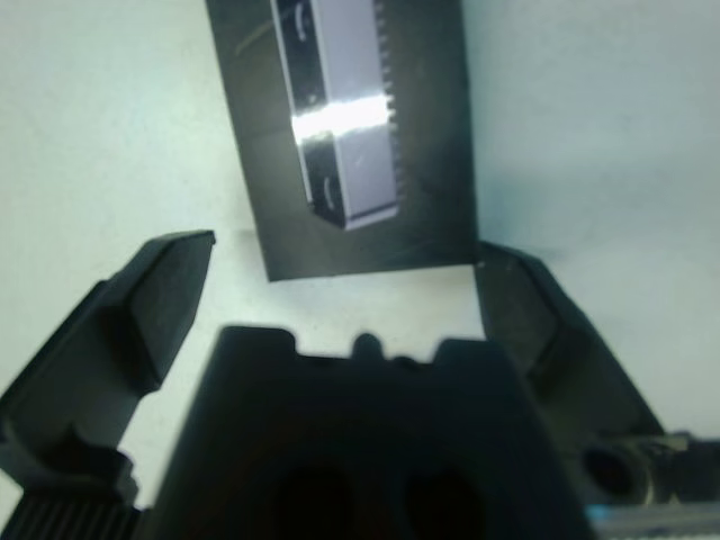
Seen from the camera, which is farther off, point (x=640, y=411) or point (x=124, y=135)?
That's point (x=124, y=135).
Quick check: how far is point (x=340, y=196) from point (x=593, y=169)?
My estimate is 8.6 centimetres.
please estimate depth for point (x=495, y=226)
The depth is 12.0 centimetres.
Determine whether point (x=212, y=138) or point (x=340, y=196) is closer to the camera.
The nearer one is point (x=340, y=196).
From this vantage point, how far off is point (x=694, y=140)?
10.3 centimetres, roughly.
25 centimetres — is point (x=593, y=169) closer than that to the camera? Reply YES or NO.
YES
Distance from point (x=640, y=411) to point (x=694, y=140)?
Estimated: 10.3 centimetres.
